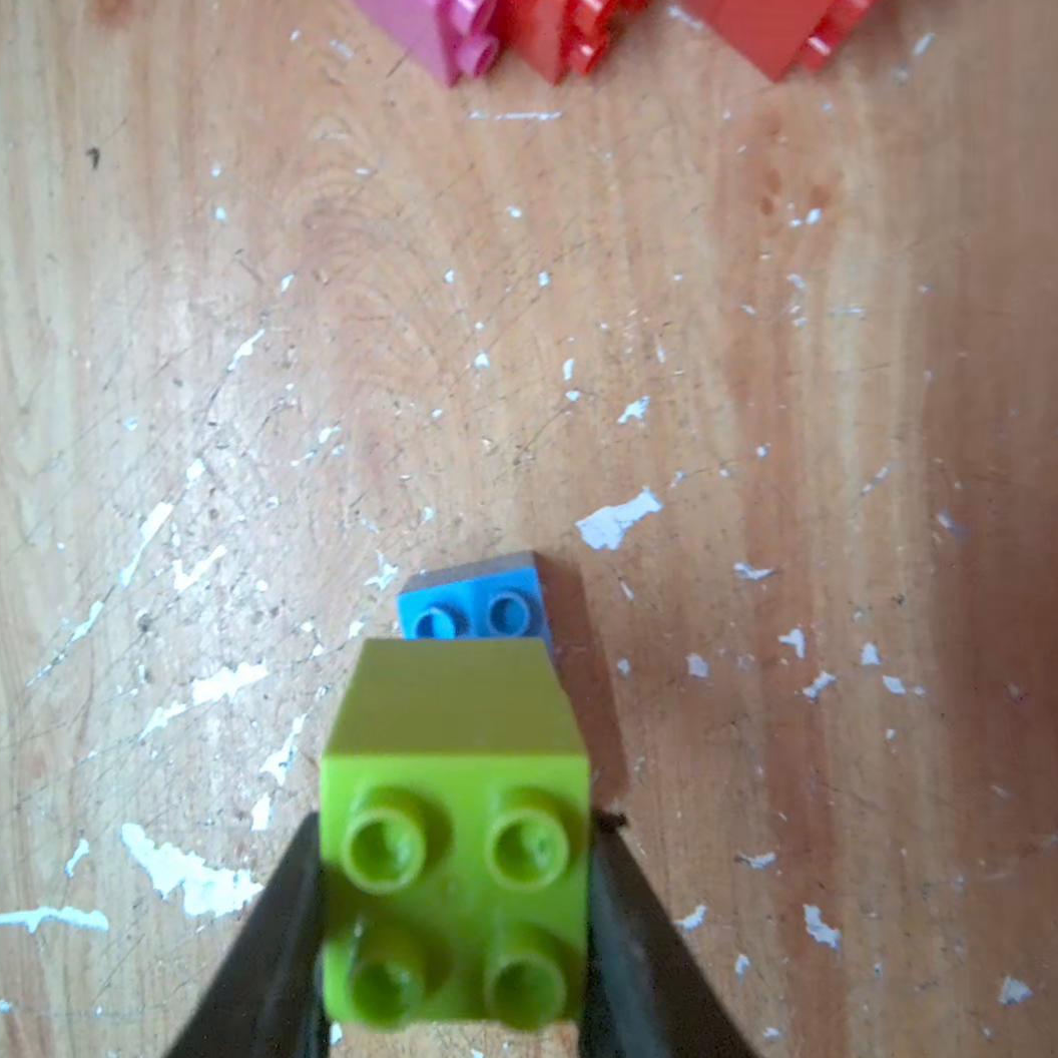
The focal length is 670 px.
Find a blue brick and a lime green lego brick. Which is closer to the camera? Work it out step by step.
Blue brick: pixel (475, 609), depth ≈ 14.4 cm
Lime green lego brick: pixel (455, 848), depth ≈ 7.8 cm
Depths: 7.8 < 14.4
Answer: lime green lego brick
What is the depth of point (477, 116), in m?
0.162
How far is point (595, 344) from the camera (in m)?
0.161
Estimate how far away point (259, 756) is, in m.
0.173
